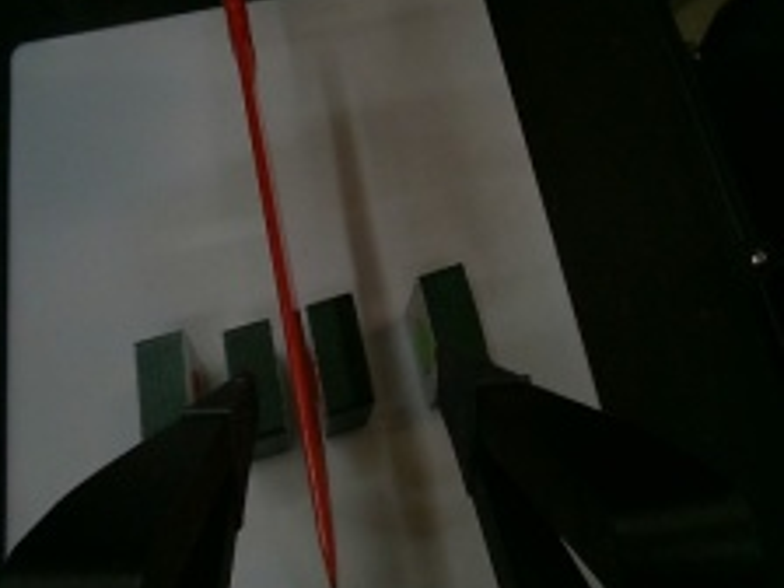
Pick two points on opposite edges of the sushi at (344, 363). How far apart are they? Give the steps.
Real span ≈ 1.6 cm
Edges: (319, 368), (364, 360)
Apparent span = √((364 − 319)² + (368 − 360)²) = 46 px
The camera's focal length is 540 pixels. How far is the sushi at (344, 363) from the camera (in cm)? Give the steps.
Depth = focal length × real span / apparent span = 540 × 1.6 / 46 = 18.8 cm
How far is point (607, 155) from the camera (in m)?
0.265
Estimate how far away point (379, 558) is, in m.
0.209
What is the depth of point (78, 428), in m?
0.225
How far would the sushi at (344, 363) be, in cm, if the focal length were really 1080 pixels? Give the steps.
Depth = focal length × real span / apparent span = 1080 × 1.6 / 46 = 37.6 cm
